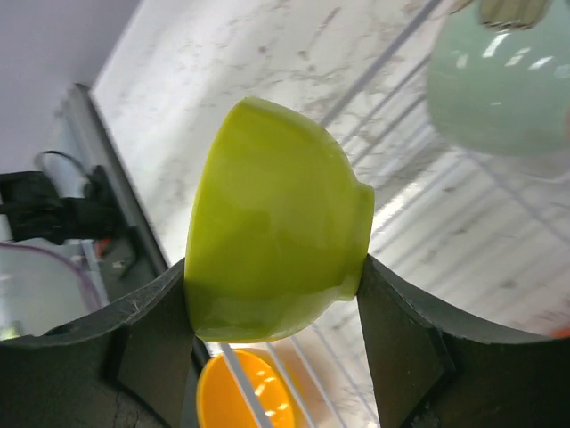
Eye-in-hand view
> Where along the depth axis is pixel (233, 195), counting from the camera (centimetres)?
about 11.1 centimetres
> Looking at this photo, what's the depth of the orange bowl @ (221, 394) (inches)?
about 13.7 inches
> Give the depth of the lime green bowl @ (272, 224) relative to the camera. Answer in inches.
about 4.4 inches
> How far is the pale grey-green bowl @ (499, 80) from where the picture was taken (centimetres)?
about 16.7 centimetres
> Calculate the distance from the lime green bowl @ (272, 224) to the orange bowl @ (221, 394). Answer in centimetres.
about 30.0 centimetres
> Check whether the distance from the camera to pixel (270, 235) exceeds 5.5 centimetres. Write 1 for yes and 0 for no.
1
